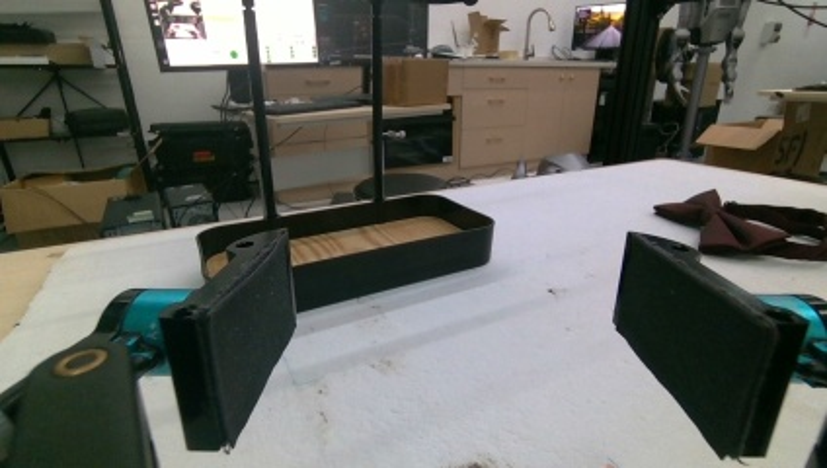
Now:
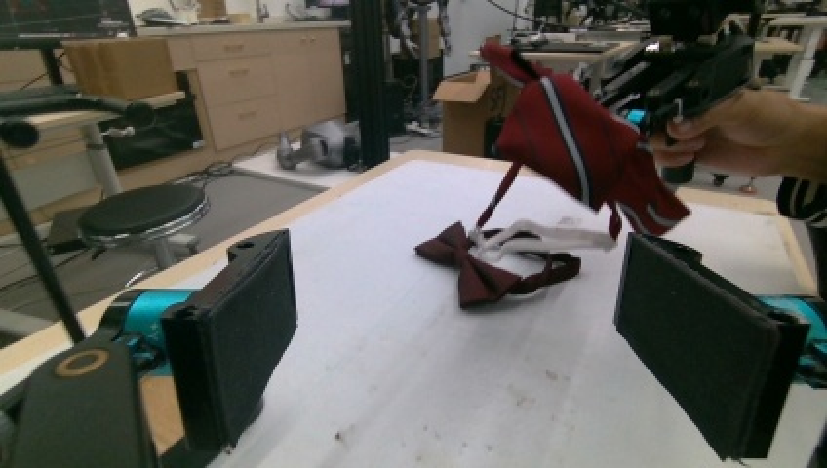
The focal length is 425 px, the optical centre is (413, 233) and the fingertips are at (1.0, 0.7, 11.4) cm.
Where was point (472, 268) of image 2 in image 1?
[722, 222]
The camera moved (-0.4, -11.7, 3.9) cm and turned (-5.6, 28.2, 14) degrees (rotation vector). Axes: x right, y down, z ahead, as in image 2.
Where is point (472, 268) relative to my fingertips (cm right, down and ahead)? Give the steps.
Same point in image 1: (722, 222)
Lens distortion: small
Corrected for the turn = (722, 222) rotated by (5.6, -28.2, -14) degrees = (461, 147)
Disparity in y = 147 − 268 = -121 px
Pixels from centre = 147 − 233 = -86 px
Depth = (focal length × move down − pixels from centre × move ahead) ÷ disparity = (425 × (-11.7) − (-86) × 3.9) ÷ (-121) = (-4972.5 − (-335.4)) ÷ (-121) = -4637.1 ÷ (-121) = 38.3 cm
Right of the camera = (x − centre x) × depth ÷ focal length = (472 − 413) × 38.3 ÷ 425 = 5.3 cm
Down from the camera = (y − centre y) × depth ÷ focal length = (268 − 233) × 38.3 ÷ 425 = 3.2 cm
Offset = (right, down, depth) − fingertips = (5.3, 3.2, 38.3) − (1.0, 0.7, 11.4) = (4.3, 2.5, 26.9) cm
Between the fingers? no
